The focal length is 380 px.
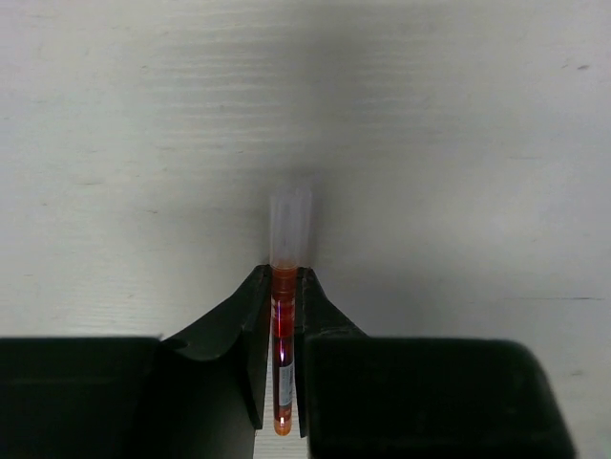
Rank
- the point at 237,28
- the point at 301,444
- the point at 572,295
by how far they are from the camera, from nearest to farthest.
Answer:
the point at 237,28 → the point at 572,295 → the point at 301,444

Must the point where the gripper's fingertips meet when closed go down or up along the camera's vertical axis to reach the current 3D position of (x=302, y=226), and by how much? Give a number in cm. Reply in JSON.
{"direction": "up", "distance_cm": 1.9}

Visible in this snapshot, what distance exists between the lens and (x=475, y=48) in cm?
10.4

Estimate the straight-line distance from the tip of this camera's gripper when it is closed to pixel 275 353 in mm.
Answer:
32

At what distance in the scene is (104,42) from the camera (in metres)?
0.108

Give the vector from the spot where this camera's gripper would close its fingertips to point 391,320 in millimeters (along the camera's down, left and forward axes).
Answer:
(21, -46, 14)

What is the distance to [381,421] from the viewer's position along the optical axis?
3.0cm

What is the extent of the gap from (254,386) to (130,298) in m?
0.093

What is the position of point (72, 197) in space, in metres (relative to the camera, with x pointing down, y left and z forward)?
(-0.013, 0.083, 0.136)

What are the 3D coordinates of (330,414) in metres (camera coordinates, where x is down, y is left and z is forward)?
(0.018, -0.003, 0.036)

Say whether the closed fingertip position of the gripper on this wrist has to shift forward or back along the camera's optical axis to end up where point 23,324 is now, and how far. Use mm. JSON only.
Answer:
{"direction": "forward", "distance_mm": 25}

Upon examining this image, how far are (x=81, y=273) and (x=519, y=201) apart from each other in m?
0.172

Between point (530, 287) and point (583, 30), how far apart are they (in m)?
0.093

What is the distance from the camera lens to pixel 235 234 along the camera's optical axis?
142 mm

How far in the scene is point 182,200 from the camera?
5.30 inches

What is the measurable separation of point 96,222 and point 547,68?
158 millimetres

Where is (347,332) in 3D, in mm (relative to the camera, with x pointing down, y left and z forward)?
(22, -11, 83)

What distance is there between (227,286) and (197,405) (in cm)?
10.2

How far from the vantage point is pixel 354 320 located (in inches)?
6.45

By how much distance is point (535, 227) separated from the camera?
135 mm

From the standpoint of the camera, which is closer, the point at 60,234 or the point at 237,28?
the point at 237,28

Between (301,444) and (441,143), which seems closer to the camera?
(441,143)

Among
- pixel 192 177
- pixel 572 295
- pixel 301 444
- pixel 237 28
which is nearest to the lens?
pixel 237 28

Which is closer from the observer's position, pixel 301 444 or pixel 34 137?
pixel 34 137

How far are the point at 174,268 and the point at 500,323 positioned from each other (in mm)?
141

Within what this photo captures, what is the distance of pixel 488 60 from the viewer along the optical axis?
10.6 cm

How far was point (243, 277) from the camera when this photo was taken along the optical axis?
0.153 metres
